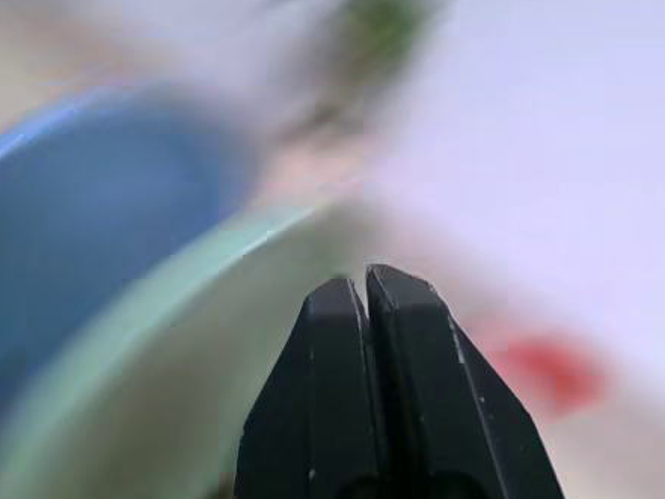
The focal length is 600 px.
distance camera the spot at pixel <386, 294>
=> Around 8.0 cm.
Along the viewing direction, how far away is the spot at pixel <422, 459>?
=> Looks like 5.9 cm.
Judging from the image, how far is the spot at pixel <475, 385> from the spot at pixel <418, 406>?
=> About 0.9 cm apart.
